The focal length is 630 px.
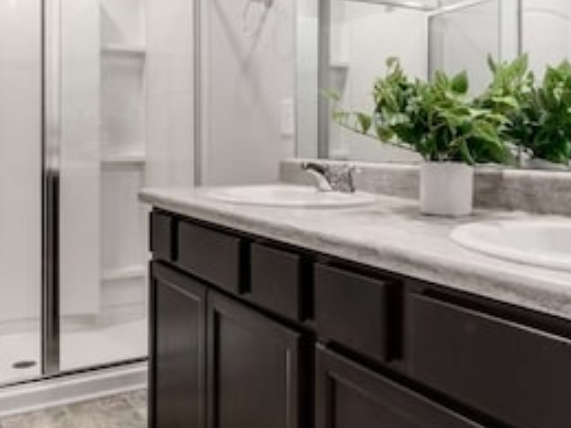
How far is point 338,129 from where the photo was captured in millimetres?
2219

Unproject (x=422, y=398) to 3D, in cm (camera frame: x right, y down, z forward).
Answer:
(20, 27, 100)

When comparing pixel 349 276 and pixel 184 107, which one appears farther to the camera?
pixel 184 107

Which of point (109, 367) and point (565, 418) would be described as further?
point (109, 367)

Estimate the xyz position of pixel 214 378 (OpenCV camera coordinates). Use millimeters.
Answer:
(-179, 396, 1601)

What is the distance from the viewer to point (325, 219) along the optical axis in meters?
1.36

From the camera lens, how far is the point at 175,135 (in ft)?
9.74

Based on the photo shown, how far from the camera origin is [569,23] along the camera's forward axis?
1.44 metres

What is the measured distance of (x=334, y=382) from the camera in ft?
3.91

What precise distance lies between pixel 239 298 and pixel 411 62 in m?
0.90

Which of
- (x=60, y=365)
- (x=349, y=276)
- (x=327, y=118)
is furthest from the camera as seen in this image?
(x=60, y=365)

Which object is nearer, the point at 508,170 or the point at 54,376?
the point at 508,170

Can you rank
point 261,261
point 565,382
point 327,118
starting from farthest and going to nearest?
point 327,118 > point 261,261 > point 565,382

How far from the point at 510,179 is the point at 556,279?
849 mm

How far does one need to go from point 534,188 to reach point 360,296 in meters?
0.66

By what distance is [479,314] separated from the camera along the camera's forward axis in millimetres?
877

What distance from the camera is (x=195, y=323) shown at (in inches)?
66.5

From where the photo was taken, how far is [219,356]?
1.58 m

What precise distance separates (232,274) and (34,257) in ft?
6.58

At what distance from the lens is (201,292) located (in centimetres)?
164

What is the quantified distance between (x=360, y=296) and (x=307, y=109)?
4.39 ft

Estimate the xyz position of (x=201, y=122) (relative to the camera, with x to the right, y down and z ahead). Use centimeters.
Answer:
(-41, -45, 295)

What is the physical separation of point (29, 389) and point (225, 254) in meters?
1.51
